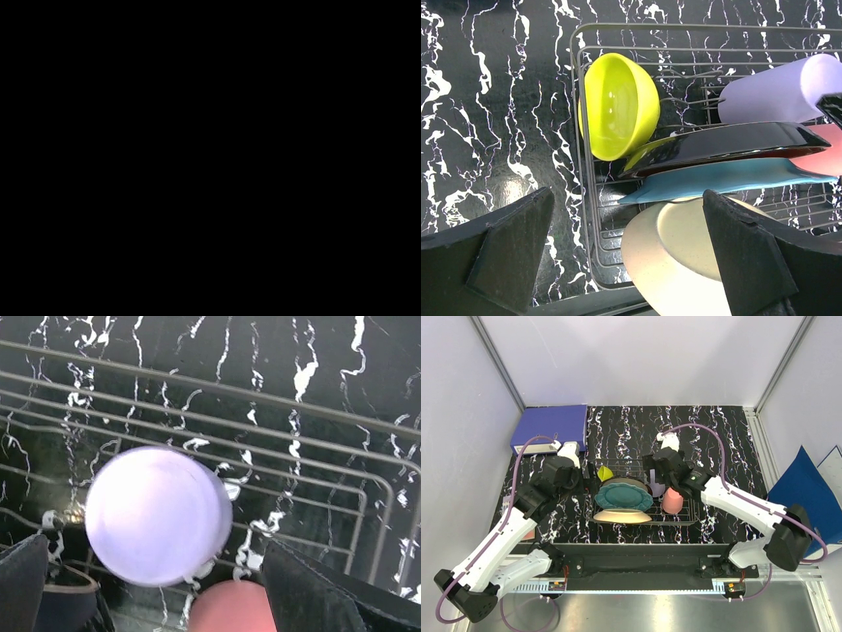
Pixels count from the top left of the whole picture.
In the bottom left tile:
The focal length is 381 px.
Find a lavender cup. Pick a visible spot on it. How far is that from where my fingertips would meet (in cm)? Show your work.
Where the fingertips would meet: pixel (151, 547), depth ≈ 14.9 cm
Lavender cup: pixel (157, 516), depth ≈ 16.6 cm
Ahead = object depth - fingertip depth = 16.6 - 14.9 = 1.7 cm
Right of the fingertips ≈ 0.2 cm
Down from the fingertips ≈ -1.2 cm
Straight-line distance = √(ahead² + right² + down²) = √(1.7² + 0.2² + (-1.2)²) = 2.1 cm
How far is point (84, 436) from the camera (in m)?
0.329
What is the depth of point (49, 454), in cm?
33.1
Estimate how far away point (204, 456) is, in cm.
31.1
